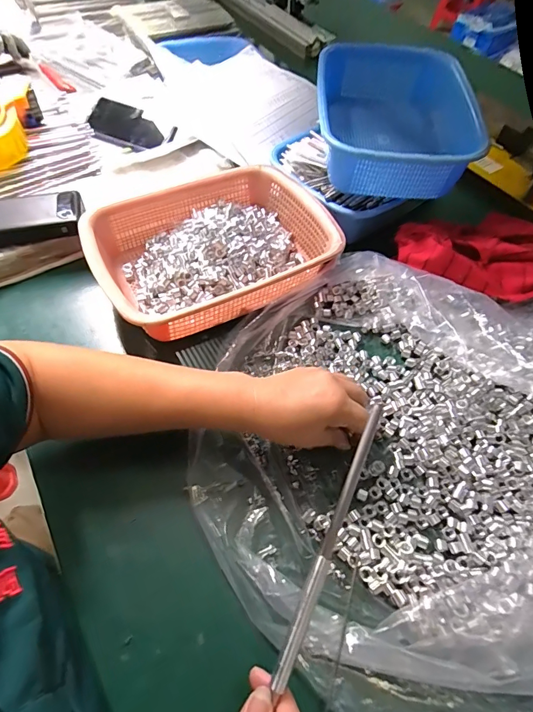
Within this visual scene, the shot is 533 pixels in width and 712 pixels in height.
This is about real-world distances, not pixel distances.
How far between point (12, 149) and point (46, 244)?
0.167 metres

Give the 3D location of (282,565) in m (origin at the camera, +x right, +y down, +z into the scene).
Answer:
(0.015, 0.186, 0.348)

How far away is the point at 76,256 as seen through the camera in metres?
0.543

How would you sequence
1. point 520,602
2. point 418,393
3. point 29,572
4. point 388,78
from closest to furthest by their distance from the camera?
point 29,572 → point 520,602 → point 418,393 → point 388,78

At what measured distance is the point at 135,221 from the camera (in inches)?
20.86

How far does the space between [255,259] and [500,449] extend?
357mm

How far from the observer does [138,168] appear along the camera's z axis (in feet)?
1.998

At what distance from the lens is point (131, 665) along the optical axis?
0.310 meters

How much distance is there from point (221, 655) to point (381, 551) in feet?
0.519

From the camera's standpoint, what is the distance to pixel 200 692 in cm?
30.4

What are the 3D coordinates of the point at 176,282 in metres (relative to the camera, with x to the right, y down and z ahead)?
(-0.114, -0.093, 0.495)

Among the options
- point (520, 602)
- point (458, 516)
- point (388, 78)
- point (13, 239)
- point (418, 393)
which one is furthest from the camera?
point (388, 78)

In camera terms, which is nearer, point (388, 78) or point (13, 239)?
point (13, 239)

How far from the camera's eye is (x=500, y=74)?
32.58 inches

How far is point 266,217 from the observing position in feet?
1.910

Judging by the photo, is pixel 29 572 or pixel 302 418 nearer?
pixel 29 572

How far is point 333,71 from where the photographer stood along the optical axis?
61.2 centimetres

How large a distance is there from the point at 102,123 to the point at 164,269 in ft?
1.295

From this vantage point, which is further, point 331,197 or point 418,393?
point 331,197

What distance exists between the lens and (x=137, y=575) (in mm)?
343

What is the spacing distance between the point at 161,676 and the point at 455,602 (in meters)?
0.245

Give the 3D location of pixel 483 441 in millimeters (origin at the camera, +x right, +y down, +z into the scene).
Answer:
(229, 91, 416)

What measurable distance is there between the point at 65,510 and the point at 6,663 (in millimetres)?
186
